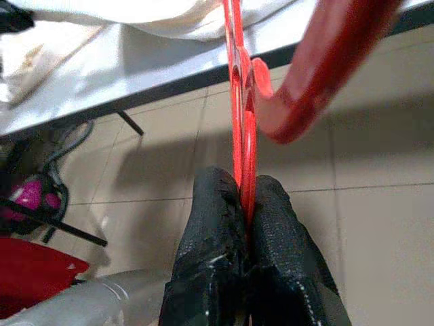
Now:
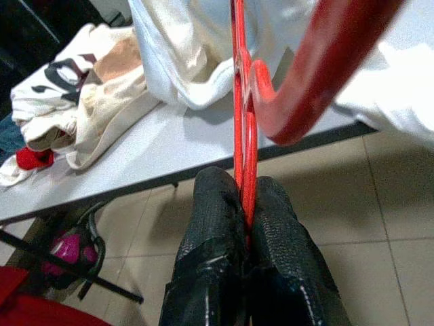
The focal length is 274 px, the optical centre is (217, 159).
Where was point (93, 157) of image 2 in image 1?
[24, 90]
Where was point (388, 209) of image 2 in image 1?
[339, 160]
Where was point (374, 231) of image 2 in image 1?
[325, 180]
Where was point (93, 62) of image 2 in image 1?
out of view
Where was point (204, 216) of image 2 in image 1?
on the gripper
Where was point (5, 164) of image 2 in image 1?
out of view
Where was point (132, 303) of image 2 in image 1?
[97, 246]
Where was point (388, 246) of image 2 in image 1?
[334, 193]
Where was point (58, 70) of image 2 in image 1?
out of view
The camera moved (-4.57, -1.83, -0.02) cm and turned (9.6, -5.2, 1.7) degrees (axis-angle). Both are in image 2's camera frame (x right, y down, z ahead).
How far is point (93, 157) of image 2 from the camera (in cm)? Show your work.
Same point in image 1: (24, 90)
Lens distortion: small
With the camera's turn undone = (24, 90) rotated by (-9.6, 5.2, -1.7) degrees = (62, 145)
Parallax in x = 62 - 93 = -31 px
Pixels from centre = 62 - 217 = -155 px
Depth = (focal length * move right - pixels from centre * move ahead) / parallax = (274 * (-4.57) - (-155) * (-0.02)) / (-31) = (-1252.18 - 3.1) / (-31) = -1255.28 / (-31) = 40.5 cm
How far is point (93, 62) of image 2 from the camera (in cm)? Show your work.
Same point in image 1: out of view, so can't triangulate
Depth by eye ~ 49.7 cm
